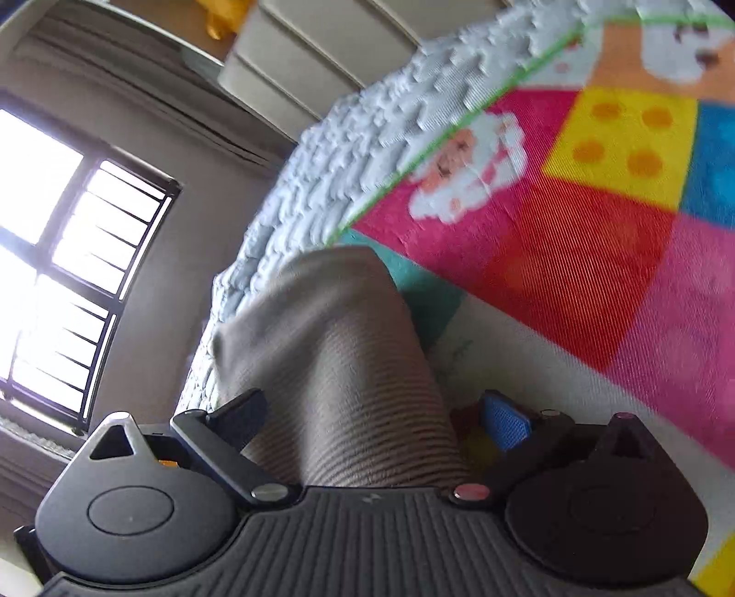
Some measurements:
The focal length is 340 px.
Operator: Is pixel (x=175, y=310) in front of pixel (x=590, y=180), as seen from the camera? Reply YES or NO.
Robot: NO
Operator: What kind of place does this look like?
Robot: It looks like a bedroom or similar indoor room with daylight coming in.
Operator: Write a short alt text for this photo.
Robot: A dark two-fingered gripper reaches towards a bunched piece of ribbed fabric beside a colourful cartoon-patterned cover.
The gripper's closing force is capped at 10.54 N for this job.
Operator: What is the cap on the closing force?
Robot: The closing force is capped at 10.54 N.
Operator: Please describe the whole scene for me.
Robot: A tilted view shows a ribbed grey-brown fabric item in front of a dark gripper. Behind it are a bright patchwork of coloured squares with cartoon animals and a pale quilted surface. A window with bars lets in strong light on the left.
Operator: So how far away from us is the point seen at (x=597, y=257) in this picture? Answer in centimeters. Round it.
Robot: 14 centimeters
